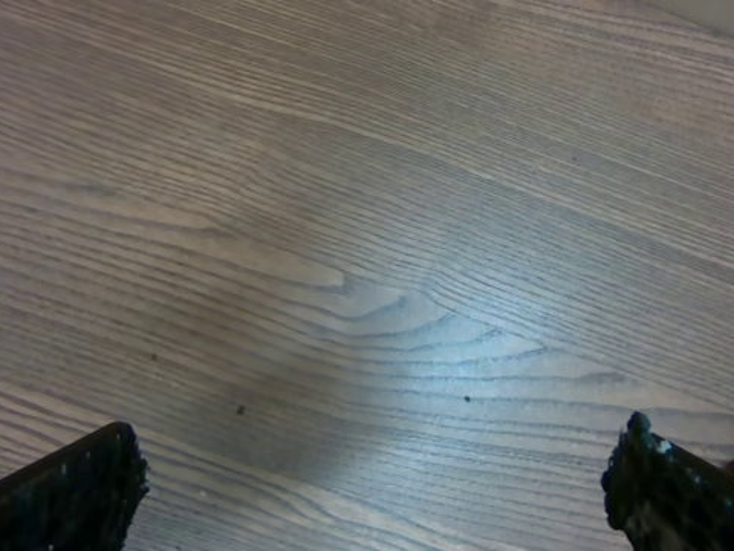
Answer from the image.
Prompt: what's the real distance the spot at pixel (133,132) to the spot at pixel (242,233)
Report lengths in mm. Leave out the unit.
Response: 93

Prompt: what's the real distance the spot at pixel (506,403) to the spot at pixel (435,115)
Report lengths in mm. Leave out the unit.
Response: 189

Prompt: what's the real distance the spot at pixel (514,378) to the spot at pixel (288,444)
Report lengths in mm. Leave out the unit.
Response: 142

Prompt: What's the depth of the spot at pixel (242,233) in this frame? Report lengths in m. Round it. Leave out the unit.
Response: 0.31

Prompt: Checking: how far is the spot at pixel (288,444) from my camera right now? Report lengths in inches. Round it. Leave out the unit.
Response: 11

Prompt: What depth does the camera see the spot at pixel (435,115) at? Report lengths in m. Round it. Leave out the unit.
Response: 0.32

